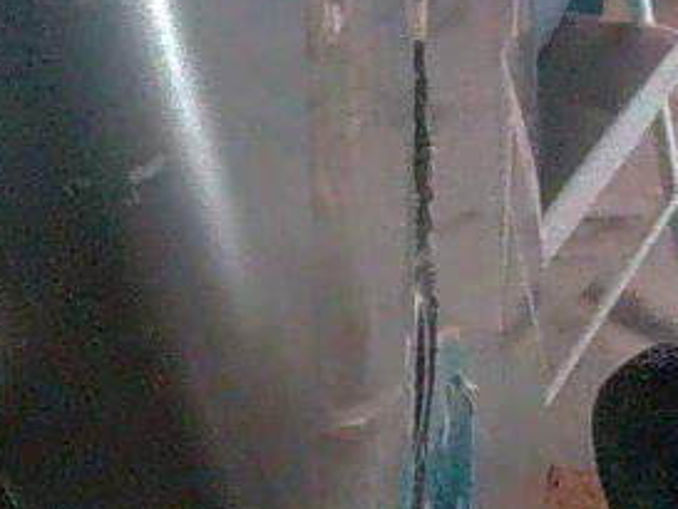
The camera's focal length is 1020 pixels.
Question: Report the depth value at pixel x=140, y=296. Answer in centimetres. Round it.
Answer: 7 centimetres from the camera.

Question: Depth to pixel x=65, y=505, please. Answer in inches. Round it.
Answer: Somewhere near 3 inches.

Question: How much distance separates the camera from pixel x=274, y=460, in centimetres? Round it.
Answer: 8 centimetres or so.

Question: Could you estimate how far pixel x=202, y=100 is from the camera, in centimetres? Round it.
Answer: 7 centimetres, roughly.

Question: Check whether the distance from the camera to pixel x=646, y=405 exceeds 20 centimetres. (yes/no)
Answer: no

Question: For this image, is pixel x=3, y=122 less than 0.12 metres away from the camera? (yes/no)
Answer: yes

